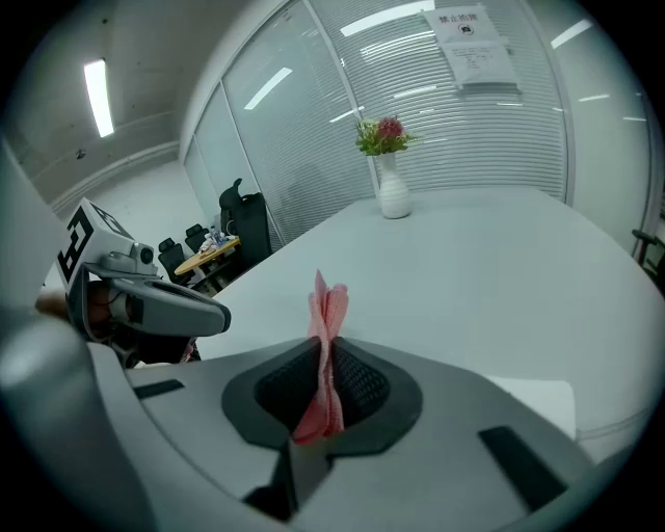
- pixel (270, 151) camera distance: 45.1 inches
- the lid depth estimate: not in this picture
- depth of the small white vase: 17.5 inches
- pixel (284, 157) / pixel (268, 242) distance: 28.6 inches
